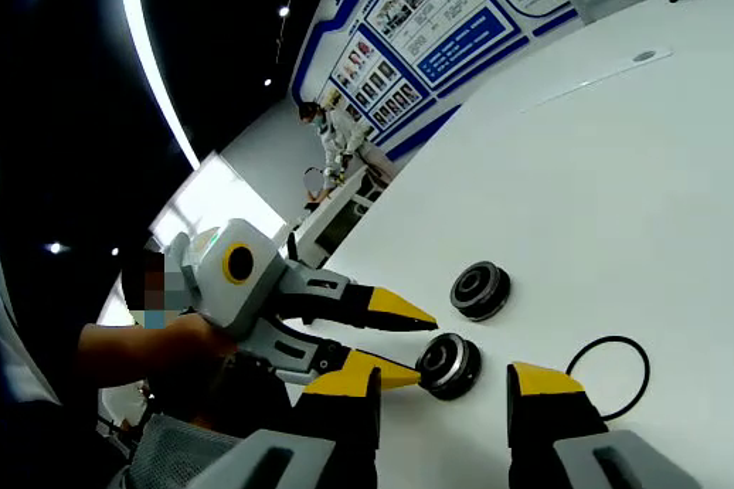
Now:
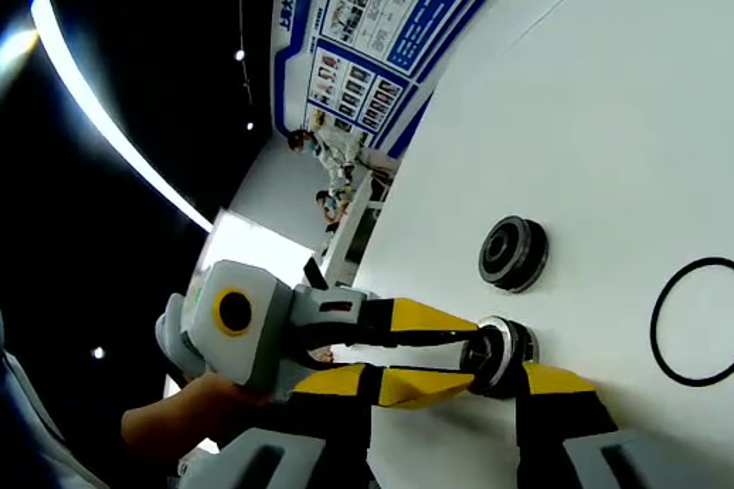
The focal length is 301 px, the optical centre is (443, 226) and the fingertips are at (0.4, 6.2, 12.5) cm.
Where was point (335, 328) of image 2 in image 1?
[316, 300]
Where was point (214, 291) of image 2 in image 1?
[228, 241]
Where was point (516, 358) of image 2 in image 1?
[462, 370]
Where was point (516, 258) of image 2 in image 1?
[482, 295]
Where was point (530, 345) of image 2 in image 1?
[479, 362]
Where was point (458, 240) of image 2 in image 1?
[431, 264]
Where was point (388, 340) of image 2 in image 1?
[359, 321]
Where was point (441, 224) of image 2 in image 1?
[423, 245]
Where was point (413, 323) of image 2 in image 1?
[385, 309]
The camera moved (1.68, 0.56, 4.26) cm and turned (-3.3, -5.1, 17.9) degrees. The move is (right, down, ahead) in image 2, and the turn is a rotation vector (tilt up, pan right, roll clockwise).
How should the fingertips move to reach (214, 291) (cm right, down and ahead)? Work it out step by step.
In image 1: (228, 241)
Lens distortion: too large to triangulate
Depth by eye ≈ 13.4 cm
Right of the camera ≈ -13.3 cm
Down from the camera ≈ 3.7 cm
From the fingertips = (right, down, depth) − fingertips = (-13.3, 3.7, 13.4) − (0.4, 6.2, 12.5) = (-13.7, -2.5, 0.9) cm
Between the fingers? no
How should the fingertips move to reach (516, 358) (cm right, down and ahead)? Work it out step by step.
In image 1: (462, 370)
Lens distortion: small
Without the rotation = (462, 370) rotated by (3.3, 5.1, -17.9) degrees = (528, 335)
Parallax in y = 335 − 358 = -23 px
Pixels from centre = 335 − 226 = 109 px
Depth = (focal length × move down − pixels from centre × move ahead) ÷ parallax = (301 × 0.56 − 109 × 4.26) ÷ (-23) = (168.56 − 464.34) ÷ (-23) = -295.78 ÷ (-23) = 12.9 cm
Right of the camera ≈ 3.4 cm
Down from the camera ≈ 6.2 cm
From the fingertips = (right, down, depth) − fingertips = (3.4, 6.2, 12.9) − (0.4, 6.2, 12.5) = (3.0, 0.0, 0.4) cm
Between the fingers? maybe
